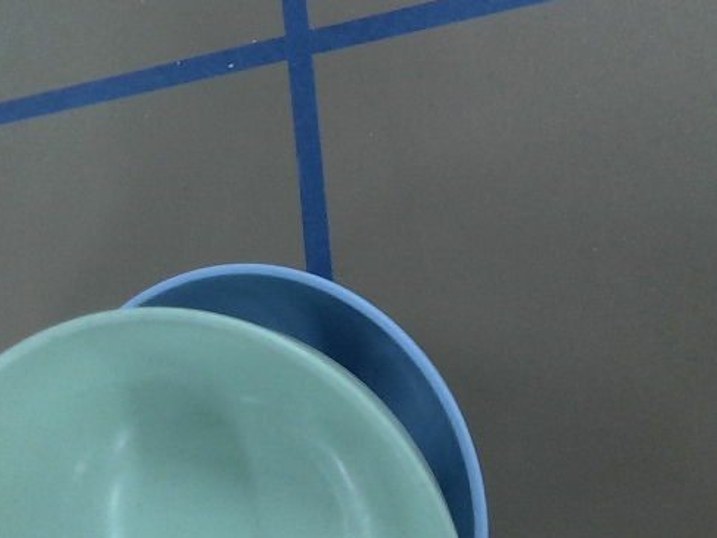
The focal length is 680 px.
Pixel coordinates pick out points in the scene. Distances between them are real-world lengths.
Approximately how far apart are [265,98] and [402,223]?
0.074m

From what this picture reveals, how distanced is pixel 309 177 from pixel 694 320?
0.462ft

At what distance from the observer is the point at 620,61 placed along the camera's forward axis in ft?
0.728

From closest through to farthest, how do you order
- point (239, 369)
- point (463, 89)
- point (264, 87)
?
point (239, 369)
point (463, 89)
point (264, 87)

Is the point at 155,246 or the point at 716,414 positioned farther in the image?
the point at 155,246

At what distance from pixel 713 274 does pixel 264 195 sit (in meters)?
0.159

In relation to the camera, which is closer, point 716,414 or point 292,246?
point 716,414

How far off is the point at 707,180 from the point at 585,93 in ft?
0.161

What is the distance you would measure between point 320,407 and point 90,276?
13.4 cm

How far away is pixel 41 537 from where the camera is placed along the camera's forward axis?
0.200 metres

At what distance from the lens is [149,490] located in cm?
20.6

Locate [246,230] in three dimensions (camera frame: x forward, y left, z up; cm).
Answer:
(25.9, 4.2, 1.5)

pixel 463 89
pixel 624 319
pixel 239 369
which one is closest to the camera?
pixel 239 369

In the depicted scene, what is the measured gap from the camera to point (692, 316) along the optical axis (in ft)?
0.687

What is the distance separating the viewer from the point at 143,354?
0.193 metres

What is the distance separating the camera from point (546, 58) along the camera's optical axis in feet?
0.754

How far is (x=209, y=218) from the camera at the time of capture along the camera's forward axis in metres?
0.265

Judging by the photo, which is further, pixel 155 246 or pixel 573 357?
pixel 155 246

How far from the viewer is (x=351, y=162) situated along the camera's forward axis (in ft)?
0.816

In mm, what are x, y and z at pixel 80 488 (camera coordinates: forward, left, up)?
(203, 79, -63)

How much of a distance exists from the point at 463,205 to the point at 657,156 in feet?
0.217

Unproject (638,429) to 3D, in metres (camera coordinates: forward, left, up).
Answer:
(0.212, -0.088, -0.051)

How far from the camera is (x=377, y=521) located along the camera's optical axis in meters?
0.191
